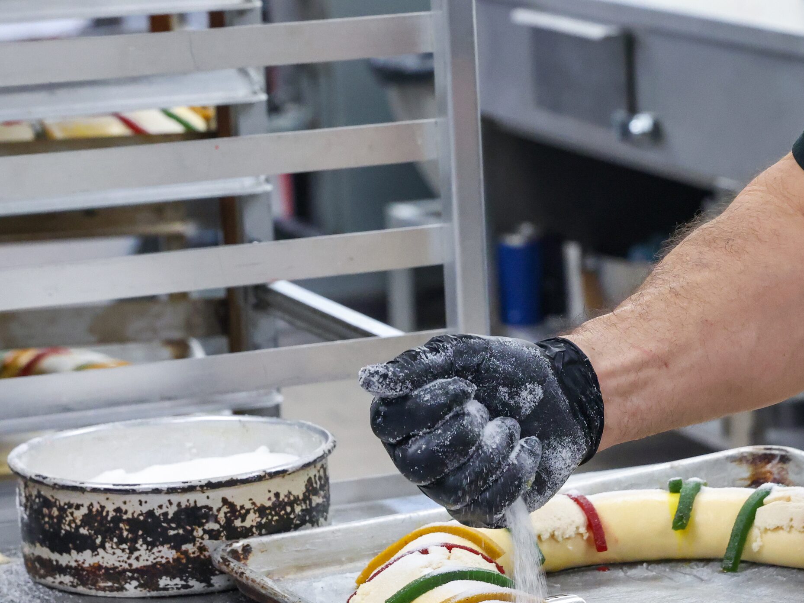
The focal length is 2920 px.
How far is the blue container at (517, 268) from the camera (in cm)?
512.5
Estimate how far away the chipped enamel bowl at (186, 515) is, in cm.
197.7
